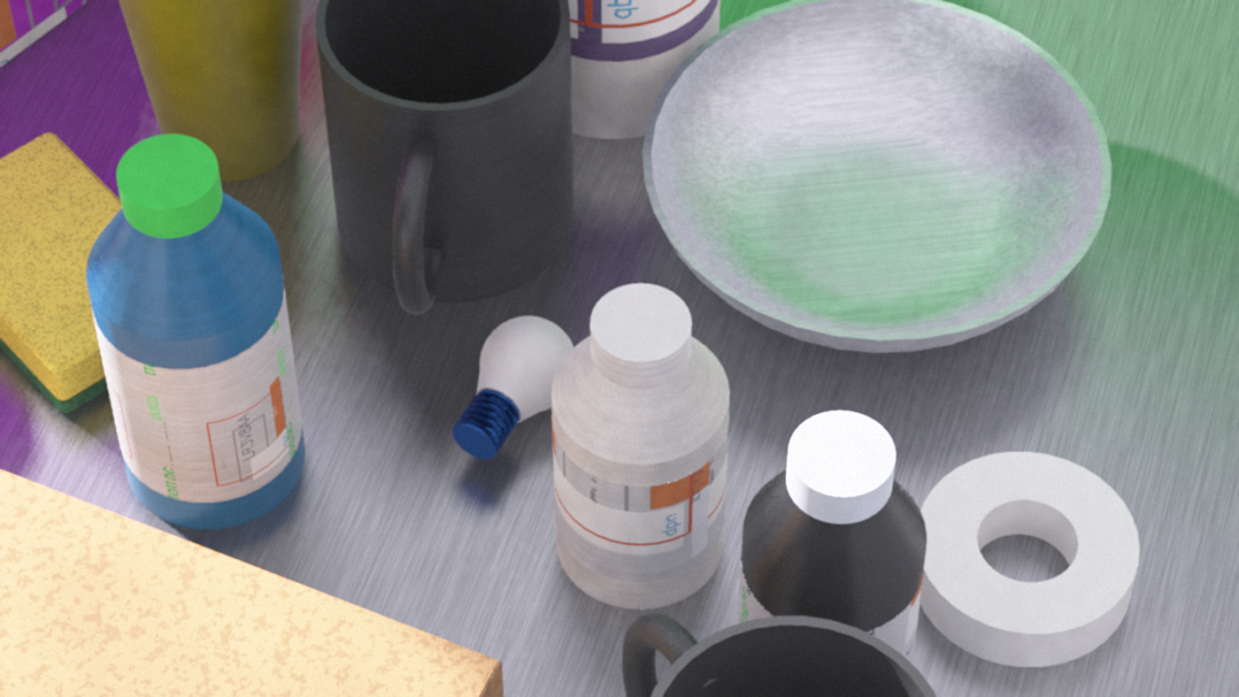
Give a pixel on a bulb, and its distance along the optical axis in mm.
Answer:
[511, 382], 1039 mm

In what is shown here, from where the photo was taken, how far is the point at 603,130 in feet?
3.731

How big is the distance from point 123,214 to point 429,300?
13.0 centimetres

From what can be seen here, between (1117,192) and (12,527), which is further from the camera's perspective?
(1117,192)

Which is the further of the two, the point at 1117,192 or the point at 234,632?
the point at 1117,192

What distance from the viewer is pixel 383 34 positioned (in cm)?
109.4

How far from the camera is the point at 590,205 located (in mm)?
1121

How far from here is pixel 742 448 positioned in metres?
1.054

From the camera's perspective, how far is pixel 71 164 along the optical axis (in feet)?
3.610

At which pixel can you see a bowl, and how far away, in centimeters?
(876, 171), 112.5 centimeters

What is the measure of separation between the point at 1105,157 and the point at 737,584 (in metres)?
0.200

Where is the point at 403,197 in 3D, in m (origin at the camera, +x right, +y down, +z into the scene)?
(-0.069, -0.048, 1.016)

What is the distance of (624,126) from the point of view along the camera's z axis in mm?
1136

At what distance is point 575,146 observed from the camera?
113.8 centimetres

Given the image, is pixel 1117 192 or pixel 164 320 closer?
pixel 164 320

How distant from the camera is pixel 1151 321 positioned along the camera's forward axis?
3.568 ft

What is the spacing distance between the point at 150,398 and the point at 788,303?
0.228 m

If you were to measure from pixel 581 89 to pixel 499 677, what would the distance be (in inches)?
10.17

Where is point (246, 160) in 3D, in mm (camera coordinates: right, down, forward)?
(-131, -66, 1120)
